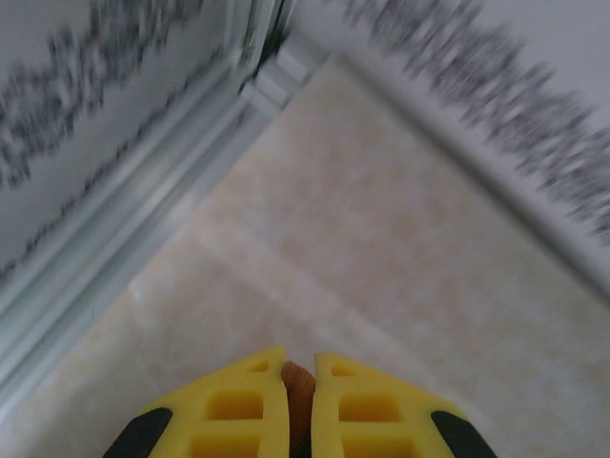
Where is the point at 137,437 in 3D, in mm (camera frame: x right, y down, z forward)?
(-24, 31, 55)

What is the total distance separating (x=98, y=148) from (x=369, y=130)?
7.98 inches

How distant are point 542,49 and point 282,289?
0.728 ft

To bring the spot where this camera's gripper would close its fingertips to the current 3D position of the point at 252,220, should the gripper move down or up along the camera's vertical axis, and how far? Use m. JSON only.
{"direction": "up", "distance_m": 0.043}

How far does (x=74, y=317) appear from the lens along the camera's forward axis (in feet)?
0.80

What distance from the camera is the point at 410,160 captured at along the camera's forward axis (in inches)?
12.33

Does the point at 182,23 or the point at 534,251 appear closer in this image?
the point at 182,23

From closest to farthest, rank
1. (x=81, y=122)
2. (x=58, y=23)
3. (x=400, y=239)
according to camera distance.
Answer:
(x=58, y=23) → (x=81, y=122) → (x=400, y=239)

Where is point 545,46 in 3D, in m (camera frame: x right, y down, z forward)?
(0.143, -0.108, 0.215)

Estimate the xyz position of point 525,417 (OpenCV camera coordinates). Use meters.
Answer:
(0.187, 0.153, 0.306)

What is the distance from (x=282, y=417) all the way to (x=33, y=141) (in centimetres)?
20.0

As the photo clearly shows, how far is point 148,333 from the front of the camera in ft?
0.81

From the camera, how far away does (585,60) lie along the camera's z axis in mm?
208

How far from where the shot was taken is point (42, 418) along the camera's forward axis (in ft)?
0.74

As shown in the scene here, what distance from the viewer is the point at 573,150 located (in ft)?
0.85

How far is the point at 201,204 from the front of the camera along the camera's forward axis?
0.881ft

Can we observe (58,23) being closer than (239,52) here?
Yes

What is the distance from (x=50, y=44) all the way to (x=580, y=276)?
0.42 m

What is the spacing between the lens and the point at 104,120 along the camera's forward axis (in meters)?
0.23

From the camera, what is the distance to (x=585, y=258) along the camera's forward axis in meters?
0.33

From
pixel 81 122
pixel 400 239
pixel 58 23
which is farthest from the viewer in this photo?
pixel 400 239

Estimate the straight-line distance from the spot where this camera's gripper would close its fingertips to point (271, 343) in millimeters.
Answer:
179

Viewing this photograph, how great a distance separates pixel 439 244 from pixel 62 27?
28.2cm

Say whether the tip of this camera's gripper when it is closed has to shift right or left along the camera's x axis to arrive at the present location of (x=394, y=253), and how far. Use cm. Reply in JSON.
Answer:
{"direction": "right", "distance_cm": 7.5}

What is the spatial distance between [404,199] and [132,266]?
0.699 feet

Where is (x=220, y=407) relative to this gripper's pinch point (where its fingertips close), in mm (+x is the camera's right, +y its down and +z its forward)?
(-16, -1, -22)
